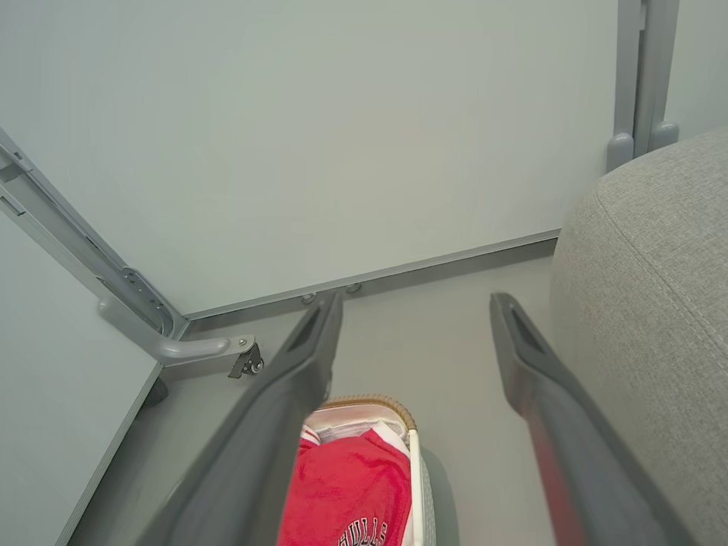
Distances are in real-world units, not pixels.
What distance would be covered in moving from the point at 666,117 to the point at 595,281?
1.418 ft

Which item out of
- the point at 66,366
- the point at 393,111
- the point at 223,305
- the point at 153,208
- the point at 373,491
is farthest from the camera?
the point at 223,305

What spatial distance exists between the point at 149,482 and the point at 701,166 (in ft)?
2.960

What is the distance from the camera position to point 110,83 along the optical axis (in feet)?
1.880

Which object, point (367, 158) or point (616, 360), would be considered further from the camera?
point (367, 158)

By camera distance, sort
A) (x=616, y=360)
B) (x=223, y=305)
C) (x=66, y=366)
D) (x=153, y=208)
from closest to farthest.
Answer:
(x=616, y=360) < (x=66, y=366) < (x=153, y=208) < (x=223, y=305)

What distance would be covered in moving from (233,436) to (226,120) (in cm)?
62.2

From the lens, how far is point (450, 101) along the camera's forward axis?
1.785 feet

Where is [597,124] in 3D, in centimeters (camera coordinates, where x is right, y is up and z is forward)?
(36.5, 23.3, 53.9)

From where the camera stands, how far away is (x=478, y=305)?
0.693 metres

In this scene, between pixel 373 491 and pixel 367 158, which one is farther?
pixel 367 158

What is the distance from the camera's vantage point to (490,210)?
0.653 m

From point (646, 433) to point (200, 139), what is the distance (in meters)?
0.682

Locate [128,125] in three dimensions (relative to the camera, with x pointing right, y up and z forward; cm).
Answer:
(-37.3, 23.5, 61.7)

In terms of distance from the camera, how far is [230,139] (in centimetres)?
61.7

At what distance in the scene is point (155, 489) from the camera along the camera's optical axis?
26.44 inches

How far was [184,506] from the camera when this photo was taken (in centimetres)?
5.8

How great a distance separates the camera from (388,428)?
44.7cm

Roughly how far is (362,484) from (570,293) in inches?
11.53

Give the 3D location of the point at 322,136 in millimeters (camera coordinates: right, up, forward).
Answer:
(-64, 218, 599)

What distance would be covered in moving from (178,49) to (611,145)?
662 mm

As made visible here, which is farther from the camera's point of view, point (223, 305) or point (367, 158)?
point (223, 305)

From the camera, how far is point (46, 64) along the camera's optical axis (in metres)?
0.560
